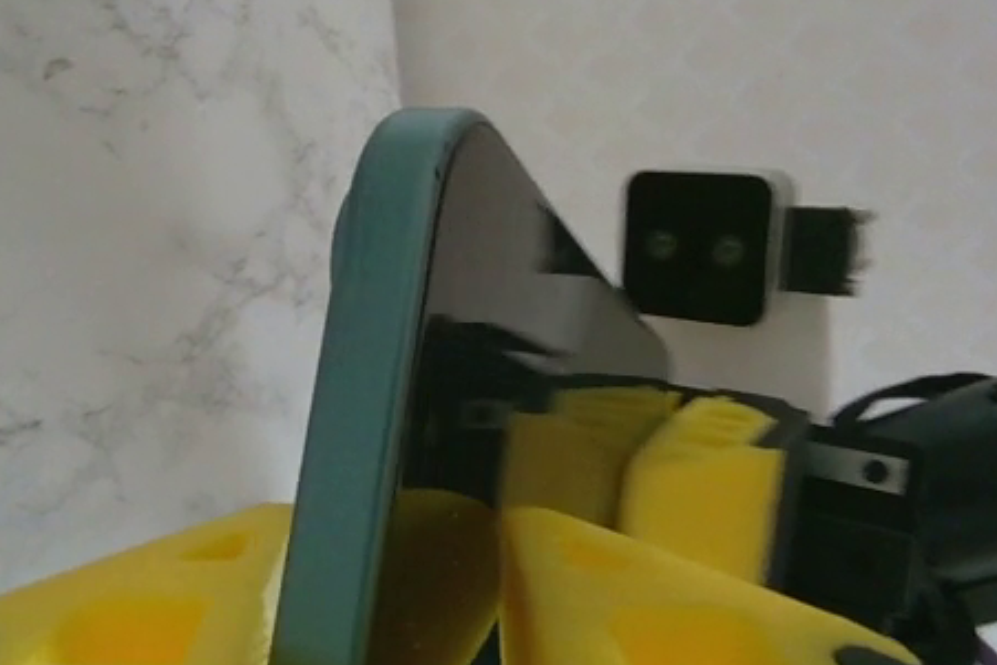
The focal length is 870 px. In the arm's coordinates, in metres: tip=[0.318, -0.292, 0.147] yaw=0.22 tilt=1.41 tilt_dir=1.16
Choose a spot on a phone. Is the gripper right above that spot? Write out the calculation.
Phone: at (379, 398)
Where the gripper would land: (401, 552)
Offset right in the picture ≈ -0.032 m
Offset up in the picture ≈ 0.008 m
Picture right, in the arm's axes = (cos(yaw), sin(yaw)) = (cos(0.22), sin(0.22)) = (0.976, 0.218)
Picture up, in the arm's axes = (-sin(yaw), cos(yaw)) = (-0.218, 0.976)
Move = offset right · picture right + offset up · picture up = -0.032 · (0.976, 0.218) + 0.008 · (-0.218, 0.976) = (-0.033, 0.001) m
Goal = tip + move = (0.318, -0.292) + (-0.033, 0.001) = (0.285, -0.291) m
Distance to move = √((-0.033)² + 0.001²) = 0.033 m
Lined up (within 0.02 m)? 0.033 ≥ 0.02, so no
